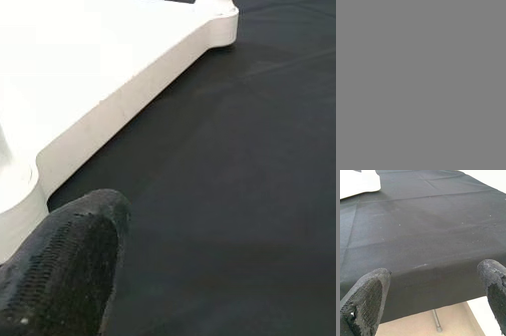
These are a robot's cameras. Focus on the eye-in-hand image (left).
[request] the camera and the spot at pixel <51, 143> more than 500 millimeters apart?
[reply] No.
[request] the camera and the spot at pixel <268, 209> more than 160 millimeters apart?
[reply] Yes.
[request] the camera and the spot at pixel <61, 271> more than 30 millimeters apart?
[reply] Yes.
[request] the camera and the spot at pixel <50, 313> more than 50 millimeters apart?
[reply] Yes.
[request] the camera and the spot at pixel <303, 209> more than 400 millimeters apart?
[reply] No.
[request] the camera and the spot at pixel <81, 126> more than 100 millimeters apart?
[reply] Yes.
